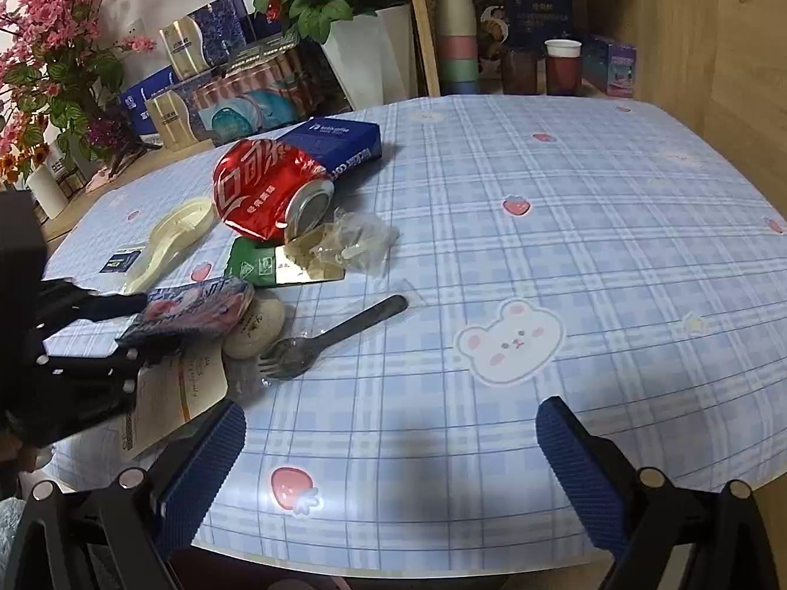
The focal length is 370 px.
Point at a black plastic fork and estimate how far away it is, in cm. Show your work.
Location: (333, 337)
Edges: (259, 370), (395, 315)
Size in pixels = √((395 - 259)² + (370 - 315)²) = 147 px
Actual size ≈ 9.7 cm
Depth = focal length × actual size / size in pixels = 370 × 9.7 / 147 = 24.4 cm
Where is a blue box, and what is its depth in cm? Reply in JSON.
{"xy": [333, 142], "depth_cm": 36.1}
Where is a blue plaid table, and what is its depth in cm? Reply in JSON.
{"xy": [599, 230], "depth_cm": 26.2}
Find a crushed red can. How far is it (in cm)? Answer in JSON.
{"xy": [268, 189], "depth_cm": 30.3}
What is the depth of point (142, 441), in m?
0.187
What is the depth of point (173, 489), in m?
0.063
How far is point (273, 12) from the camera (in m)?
0.473
